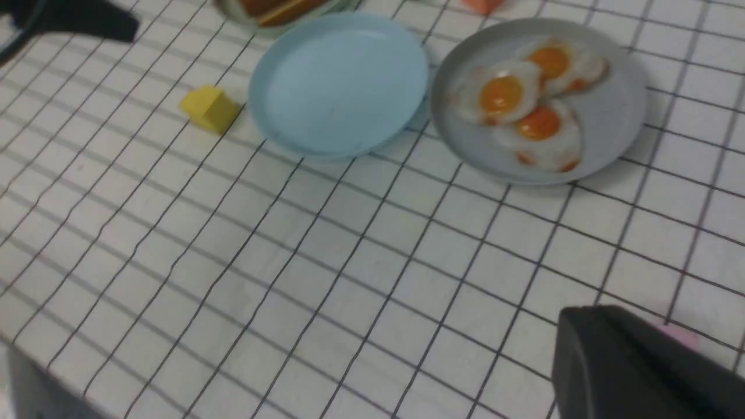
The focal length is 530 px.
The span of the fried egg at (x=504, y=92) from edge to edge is 0.08 meters.
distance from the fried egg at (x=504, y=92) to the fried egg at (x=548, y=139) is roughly 0.06 meters
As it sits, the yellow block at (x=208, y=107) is 0.03 meters tall.
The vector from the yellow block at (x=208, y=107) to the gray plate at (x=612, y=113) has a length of 0.38 meters.
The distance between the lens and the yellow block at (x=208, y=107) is 0.52 meters.
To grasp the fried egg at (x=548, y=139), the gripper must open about 0.06 meters.
